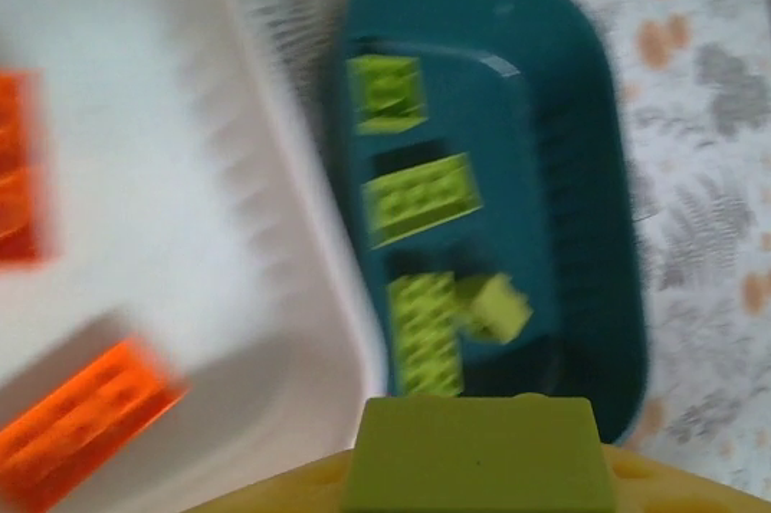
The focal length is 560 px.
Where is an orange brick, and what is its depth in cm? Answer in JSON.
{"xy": [81, 424], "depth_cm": 20.2}
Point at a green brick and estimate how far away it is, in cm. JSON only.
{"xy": [486, 489], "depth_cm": 6.8}
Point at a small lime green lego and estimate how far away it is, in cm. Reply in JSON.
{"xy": [496, 312], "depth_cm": 29.1}
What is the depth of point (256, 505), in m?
0.071
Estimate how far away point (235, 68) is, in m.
0.208
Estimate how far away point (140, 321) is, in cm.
22.5
